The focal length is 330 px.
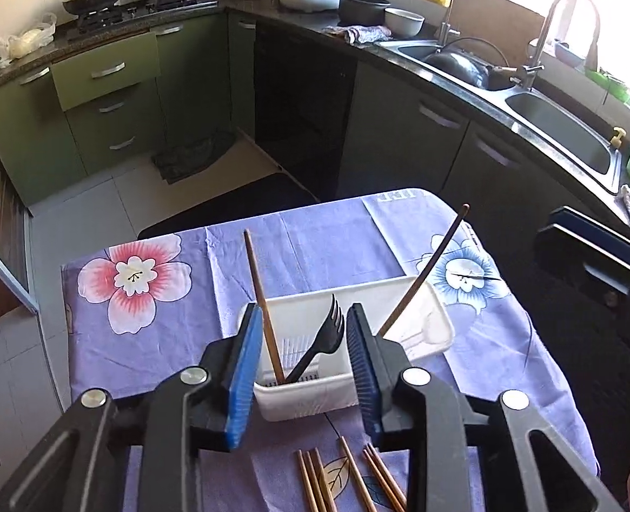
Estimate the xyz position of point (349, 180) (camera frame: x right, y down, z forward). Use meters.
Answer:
(0.128, -0.280, 1.215)

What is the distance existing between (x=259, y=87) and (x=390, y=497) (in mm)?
1538

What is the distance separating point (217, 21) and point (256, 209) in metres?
0.960

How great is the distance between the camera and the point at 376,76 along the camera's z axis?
85.6 cm

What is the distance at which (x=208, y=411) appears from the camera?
0.232 feet

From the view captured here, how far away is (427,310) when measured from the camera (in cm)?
23.5

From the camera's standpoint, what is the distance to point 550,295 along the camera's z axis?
713 mm

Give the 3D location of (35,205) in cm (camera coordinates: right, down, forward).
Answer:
(-148.6, -23.9, 129.1)

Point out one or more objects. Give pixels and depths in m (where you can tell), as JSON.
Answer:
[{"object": "desk", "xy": [154, 343], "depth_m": 0.348}, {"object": "darker chopstick", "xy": [425, 274]}, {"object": "purple flowered cloth", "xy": [512, 365], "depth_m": 0.369}, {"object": "black fork", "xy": [319, 346]}]

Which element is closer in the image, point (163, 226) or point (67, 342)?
point (67, 342)

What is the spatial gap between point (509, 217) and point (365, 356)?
0.803 metres

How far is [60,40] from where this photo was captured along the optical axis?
3.112 feet

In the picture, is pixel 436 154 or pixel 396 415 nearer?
pixel 396 415

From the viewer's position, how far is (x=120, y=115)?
4.275ft

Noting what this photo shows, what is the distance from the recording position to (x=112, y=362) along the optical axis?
1.059ft

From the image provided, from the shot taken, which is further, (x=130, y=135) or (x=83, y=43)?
(x=130, y=135)

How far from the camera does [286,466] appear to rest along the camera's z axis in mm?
284

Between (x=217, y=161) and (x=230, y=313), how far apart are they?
4.941 ft
